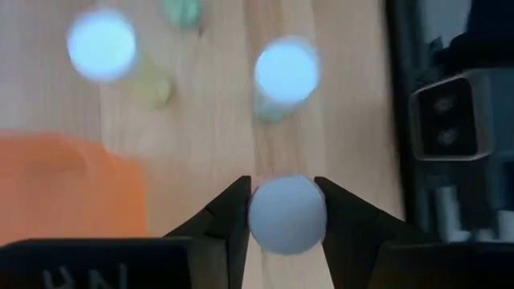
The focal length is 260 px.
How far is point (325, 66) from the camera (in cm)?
17.6
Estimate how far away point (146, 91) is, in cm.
14.3
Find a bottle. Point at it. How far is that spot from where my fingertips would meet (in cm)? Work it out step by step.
Where the fingertips would meet: at (283, 192), depth ≈ 11.0 cm
Bottle: at (288, 214), depth ≈ 8.5 cm
Forward = object depth − fingertip depth = 8.5 − 11.0 = -2.5 cm
Right of the fingertips ≈ 0.0 cm
Down from the fingertips ≈ 0.3 cm
Distance = √(forward² + right² + down²) = √((-2.5)² + 0.0² + 0.3²) = 2.5 cm
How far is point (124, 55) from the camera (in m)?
0.106
